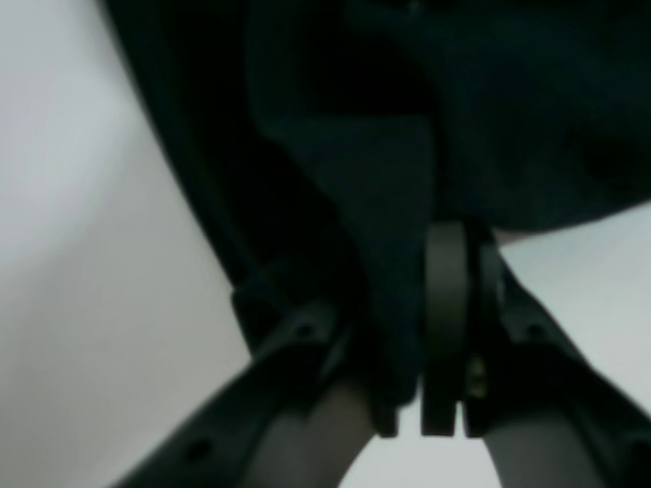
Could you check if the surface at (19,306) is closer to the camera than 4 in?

No.

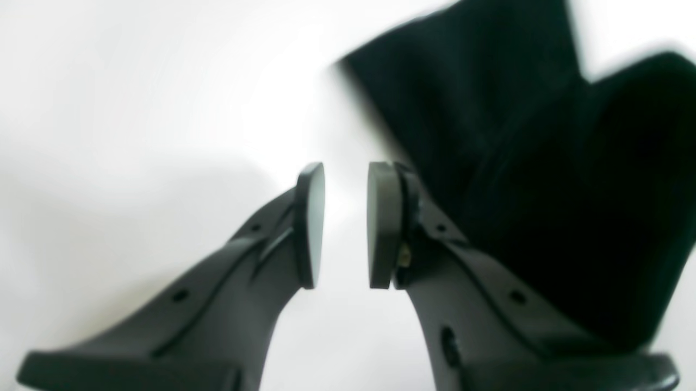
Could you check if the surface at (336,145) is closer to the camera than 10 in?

Yes.

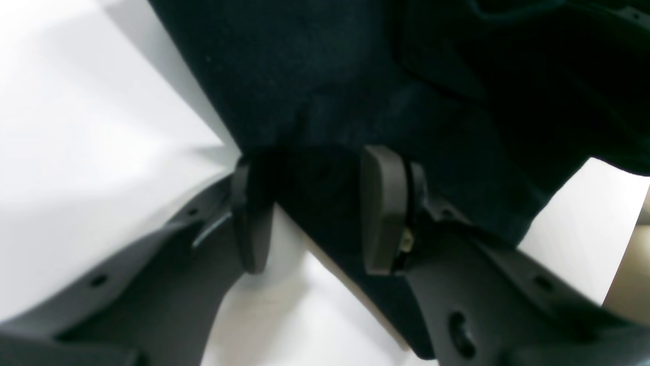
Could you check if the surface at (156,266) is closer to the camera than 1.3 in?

No.

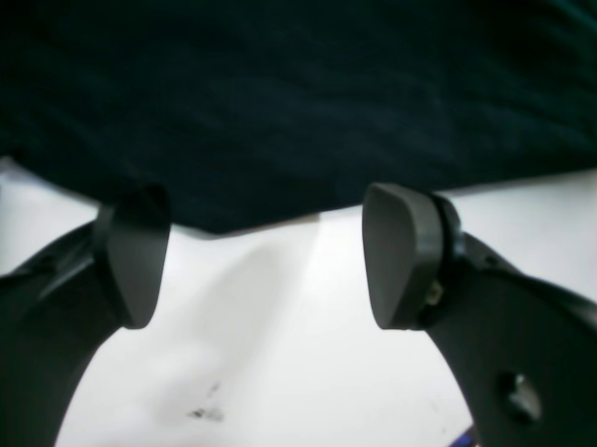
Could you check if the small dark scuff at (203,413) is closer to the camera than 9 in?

Yes.

